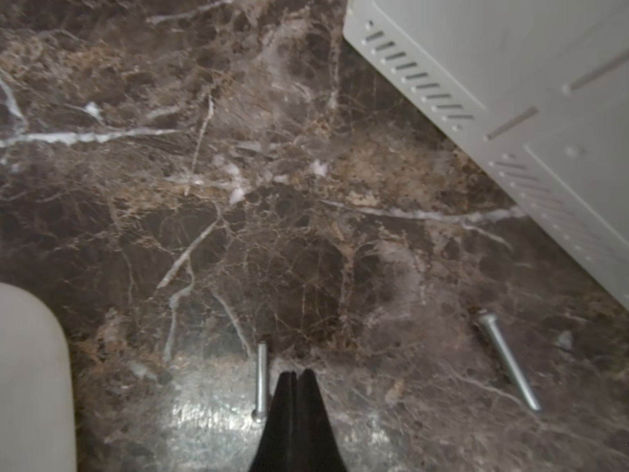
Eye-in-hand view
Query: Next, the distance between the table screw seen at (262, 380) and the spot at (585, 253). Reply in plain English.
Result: Straight-line distance, the table screw seen at (262, 380) to the spot at (585, 253): 15.7 centimetres.
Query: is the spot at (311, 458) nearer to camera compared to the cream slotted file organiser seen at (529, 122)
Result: yep
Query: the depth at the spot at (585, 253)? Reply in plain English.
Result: The spot at (585, 253) is at a depth of 13.0 centimetres.
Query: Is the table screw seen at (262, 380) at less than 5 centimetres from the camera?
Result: nope
